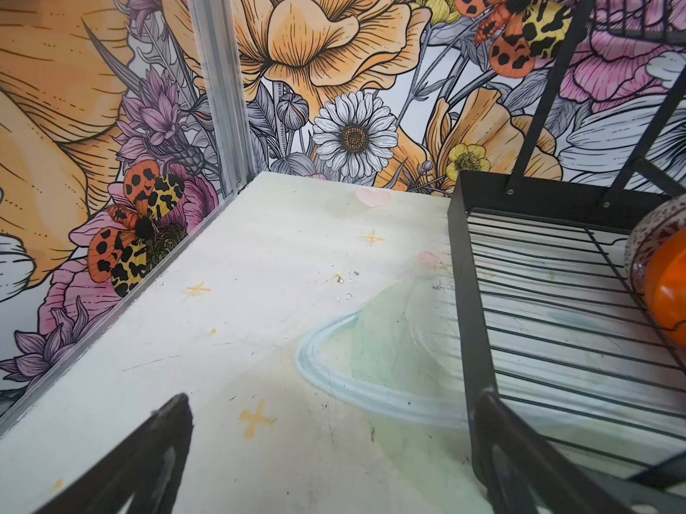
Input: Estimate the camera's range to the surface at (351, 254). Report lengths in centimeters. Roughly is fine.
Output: The camera is separated from the surface at (351, 254) by 33 cm.
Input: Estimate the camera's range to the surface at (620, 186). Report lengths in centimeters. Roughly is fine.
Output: The camera is separated from the surface at (620, 186) by 31 cm.
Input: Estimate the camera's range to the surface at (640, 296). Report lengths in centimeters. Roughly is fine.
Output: The camera is separated from the surface at (640, 296) by 25 cm.
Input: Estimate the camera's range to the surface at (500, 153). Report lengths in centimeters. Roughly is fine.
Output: The camera is separated from the surface at (500, 153) by 40 cm.
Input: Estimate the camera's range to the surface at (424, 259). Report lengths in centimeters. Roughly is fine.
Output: The camera is separated from the surface at (424, 259) by 33 cm.
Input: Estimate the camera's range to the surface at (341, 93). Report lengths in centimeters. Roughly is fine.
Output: The camera is separated from the surface at (341, 93) by 40 cm.
